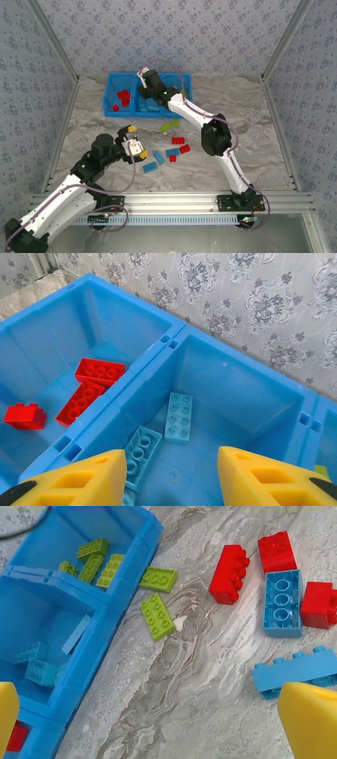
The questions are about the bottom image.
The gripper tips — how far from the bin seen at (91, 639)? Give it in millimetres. 253 millimetres
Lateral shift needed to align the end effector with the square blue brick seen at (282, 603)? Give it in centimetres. Right: 13 centimetres
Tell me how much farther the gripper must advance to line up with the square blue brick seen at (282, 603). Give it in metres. 0.16 metres
